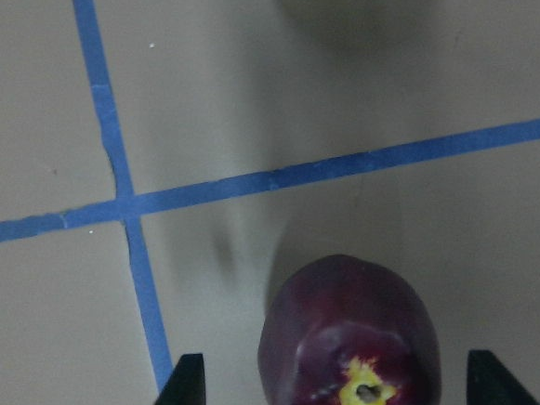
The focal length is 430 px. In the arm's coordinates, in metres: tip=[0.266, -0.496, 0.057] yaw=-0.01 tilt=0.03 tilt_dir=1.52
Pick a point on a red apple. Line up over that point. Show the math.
Red apple: pixel (348, 349)
Spot straight below the gripper: (333, 361)
Offset right in the image ≈ 0.005 m
Offset up in the image ≈ 0.010 m
Image right, in the arm's axes = (cos(yaw), sin(yaw)) = (cos(-0.01), sin(-0.01)) = (1.000, -0.010)
Image up, in the arm's axes = (-sin(yaw), cos(yaw)) = (0.010, 1.000)
Move = offset right · image right + offset up · image up = 0.005 · (1.000, -0.010) + 0.010 · (0.010, 1.000) = (0.005, 0.010) m
Goal = tip + move = (0.266, -0.496) + (0.005, 0.010) = (0.271, -0.486) m
Distance to move = √(0.005² + 0.010²) = 0.011 m
Lined up already (within 0.02 m)? 0.011 < 0.02, so yes
